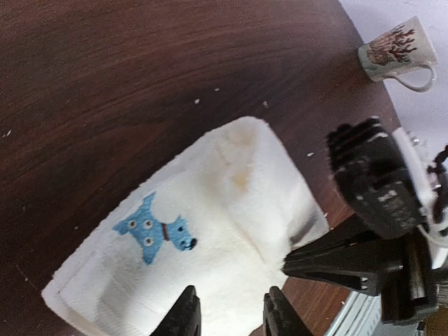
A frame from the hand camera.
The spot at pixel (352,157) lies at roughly 72 millimetres from the camera.
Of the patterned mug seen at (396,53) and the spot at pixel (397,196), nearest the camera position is the spot at pixel (397,196).
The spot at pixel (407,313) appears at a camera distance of 95 millimetres.
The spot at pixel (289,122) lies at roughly 215 millimetres from the camera.
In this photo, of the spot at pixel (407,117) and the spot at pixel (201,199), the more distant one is the spot at pixel (407,117).
